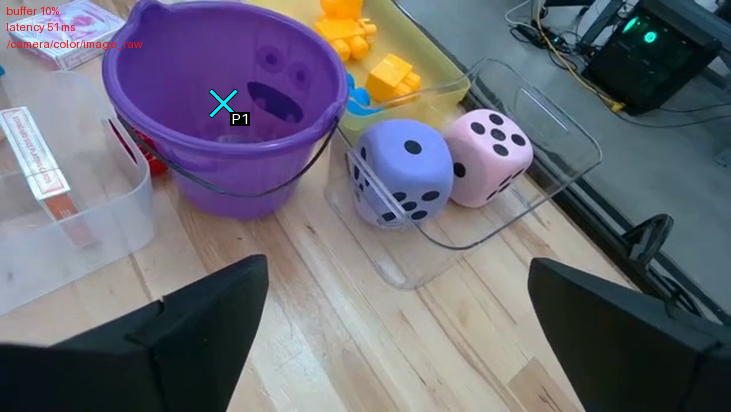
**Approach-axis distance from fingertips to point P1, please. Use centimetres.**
28.0

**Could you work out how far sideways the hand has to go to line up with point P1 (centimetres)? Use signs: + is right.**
-15.1

